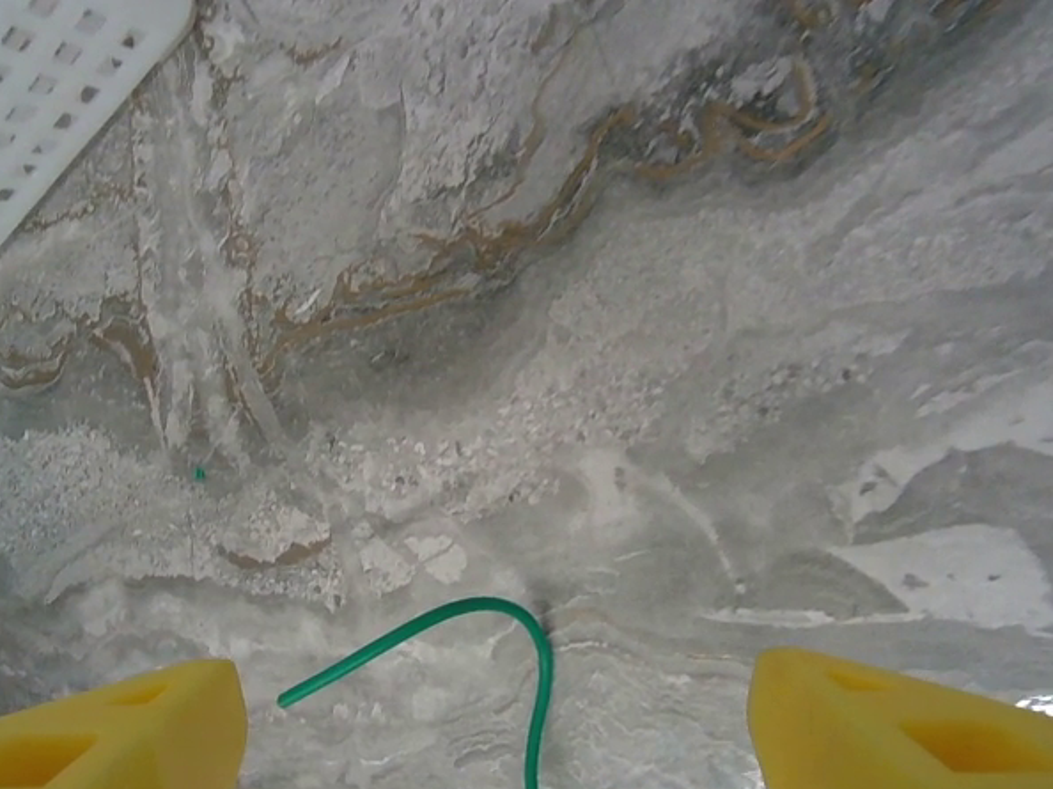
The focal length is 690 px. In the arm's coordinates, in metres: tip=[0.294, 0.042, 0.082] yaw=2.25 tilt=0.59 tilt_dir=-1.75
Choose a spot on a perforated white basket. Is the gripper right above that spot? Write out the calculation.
Perforated white basket: pixel (22, 78)
Spot straight below the gripper: (617, 578)
Offset right in the picture ≈ -0.129 m
Offset up in the picture ≈ 0.120 m
Picture right, in the arm's axes = (cos(yaw), sin(yaw)) = (cos(2.25), sin(2.25)) = (-0.628, 0.778)
Picture up, in the arm's axes = (-sin(yaw), cos(yaw)) = (-0.778, -0.628)
Move = offset right × picture right + offset up × picture up = -0.129 × (-0.628, 0.778) + 0.120 × (-0.778, -0.628) = (-0.012, -0.176) m
Target = tip + move = (0.294, 0.042) + (-0.012, -0.176) = (0.282, -0.134) m
Distance to move = √((-0.012)² + (-0.176)²) = 0.176 m
Lined up (within 0.02 m)? 0.176 ≥ 0.02, so no
